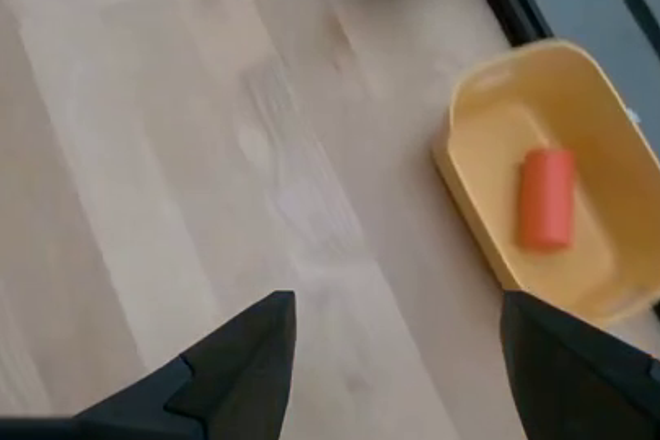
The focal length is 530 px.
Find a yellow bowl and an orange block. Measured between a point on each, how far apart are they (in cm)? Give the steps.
Yellow bowl: pixel (639, 250), depth ≈ 32.1 cm
Orange block: pixel (546, 198), depth ≈ 31.7 cm
Gap across the image ≈ 6.6 cm
Depth gap = 32.1 - 31.7 = 0.4 cm
Straight-line distance = √(gap across the image² + depth gap²) = √(6.6² + 0.4²) = 6.6 cm
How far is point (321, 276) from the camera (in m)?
0.31
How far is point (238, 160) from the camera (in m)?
0.31
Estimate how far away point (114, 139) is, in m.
0.30
